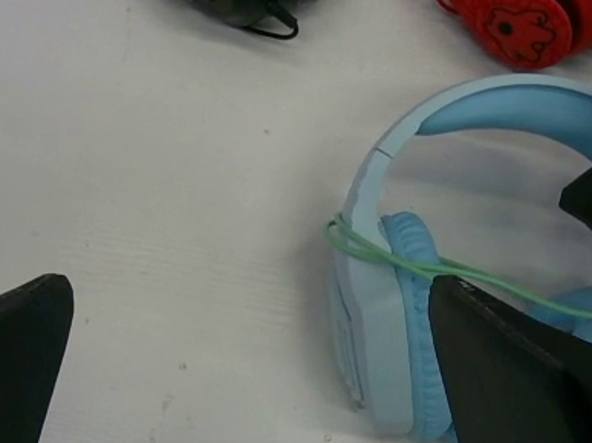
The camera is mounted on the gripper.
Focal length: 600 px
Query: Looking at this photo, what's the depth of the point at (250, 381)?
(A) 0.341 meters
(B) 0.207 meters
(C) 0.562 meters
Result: (A)
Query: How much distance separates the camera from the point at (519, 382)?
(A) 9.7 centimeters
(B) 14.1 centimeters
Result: (A)
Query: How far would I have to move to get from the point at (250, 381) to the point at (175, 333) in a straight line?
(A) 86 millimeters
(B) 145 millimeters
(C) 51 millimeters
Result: (C)
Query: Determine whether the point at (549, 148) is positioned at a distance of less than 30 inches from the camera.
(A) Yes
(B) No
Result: (A)
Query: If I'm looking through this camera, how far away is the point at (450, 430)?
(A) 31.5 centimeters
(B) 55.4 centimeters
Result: (A)
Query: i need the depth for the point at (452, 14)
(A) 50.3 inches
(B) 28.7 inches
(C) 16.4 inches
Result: (C)
